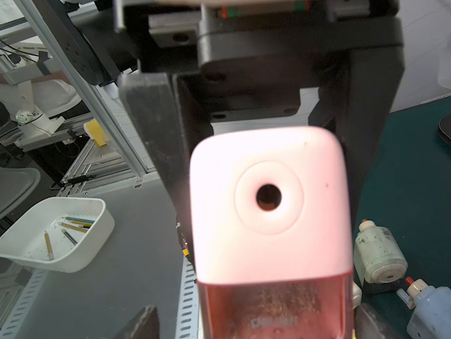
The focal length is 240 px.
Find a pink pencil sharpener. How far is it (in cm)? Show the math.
Location: (267, 203)
Endpoints: (194, 257), (352, 244)
Apparent size = √((352 − 194)² + (257 − 244)²) = 159 px
Real size ≈ 5.1 cm
Depth = focal length × real size ÷ apparent size = 240 × 5.1 ÷ 159 = 7.7 cm
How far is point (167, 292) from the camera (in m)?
0.461
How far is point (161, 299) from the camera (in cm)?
45.4
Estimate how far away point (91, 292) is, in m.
0.493
